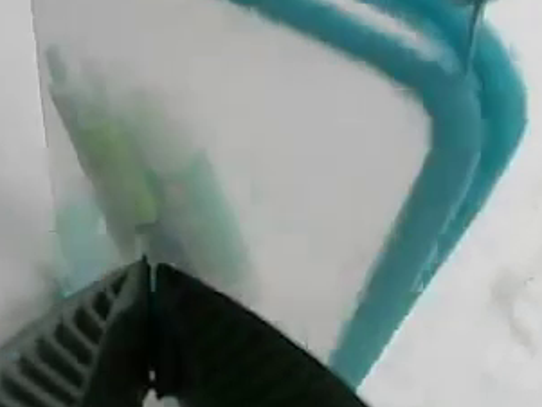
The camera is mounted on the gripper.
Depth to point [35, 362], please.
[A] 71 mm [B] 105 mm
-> [B]
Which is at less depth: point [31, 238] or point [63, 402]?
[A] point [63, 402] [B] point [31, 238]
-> [A]
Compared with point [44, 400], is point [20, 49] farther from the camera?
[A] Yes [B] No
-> [A]
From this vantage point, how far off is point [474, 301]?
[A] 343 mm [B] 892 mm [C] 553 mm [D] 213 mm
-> [A]
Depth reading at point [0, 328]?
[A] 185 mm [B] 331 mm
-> [B]
